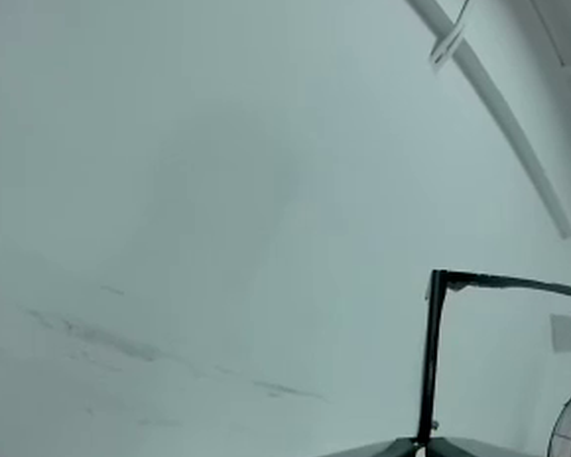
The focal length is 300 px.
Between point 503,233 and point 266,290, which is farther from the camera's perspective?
point 503,233

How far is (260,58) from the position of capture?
60.5cm

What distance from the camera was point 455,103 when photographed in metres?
0.845

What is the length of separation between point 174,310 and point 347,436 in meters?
0.446

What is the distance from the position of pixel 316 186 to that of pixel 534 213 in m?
1.098

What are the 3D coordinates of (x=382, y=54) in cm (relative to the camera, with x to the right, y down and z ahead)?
(21.7, -47.0, 73.7)

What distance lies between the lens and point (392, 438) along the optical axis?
600 mm

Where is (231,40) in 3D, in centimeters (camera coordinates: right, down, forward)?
(-12.4, -35.8, 58.5)

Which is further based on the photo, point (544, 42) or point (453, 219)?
point (544, 42)

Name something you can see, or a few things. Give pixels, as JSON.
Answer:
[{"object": "glasses", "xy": [430, 365]}]

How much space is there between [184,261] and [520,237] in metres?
1.174

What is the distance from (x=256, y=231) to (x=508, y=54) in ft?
4.112

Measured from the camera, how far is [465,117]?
2.820ft

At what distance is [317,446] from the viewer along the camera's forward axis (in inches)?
20.95

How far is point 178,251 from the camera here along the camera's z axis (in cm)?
51.2

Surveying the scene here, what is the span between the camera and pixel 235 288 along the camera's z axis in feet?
1.760

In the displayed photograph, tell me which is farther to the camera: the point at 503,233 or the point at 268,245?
the point at 503,233

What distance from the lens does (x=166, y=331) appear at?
486 mm
